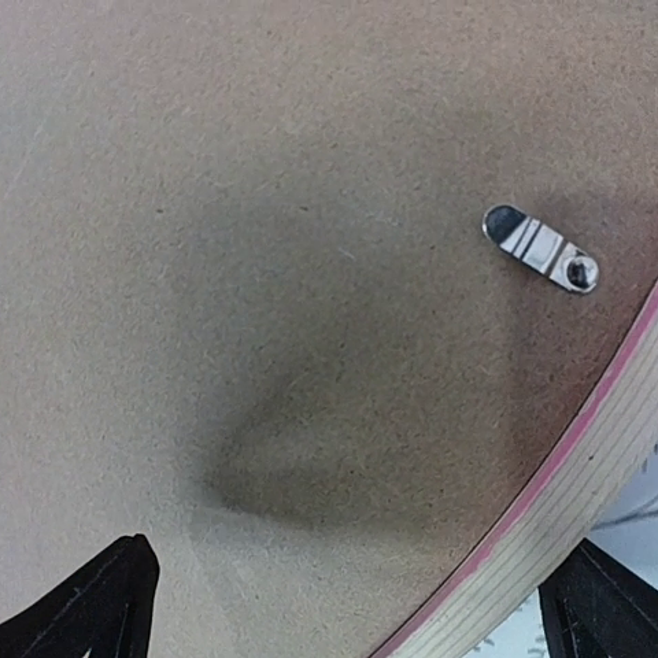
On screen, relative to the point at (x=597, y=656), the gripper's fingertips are higher.
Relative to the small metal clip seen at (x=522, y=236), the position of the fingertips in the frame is lower.
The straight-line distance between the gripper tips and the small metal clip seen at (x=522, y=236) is 7.8 centimetres.
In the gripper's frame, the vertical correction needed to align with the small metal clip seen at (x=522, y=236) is 6.7 centimetres up.
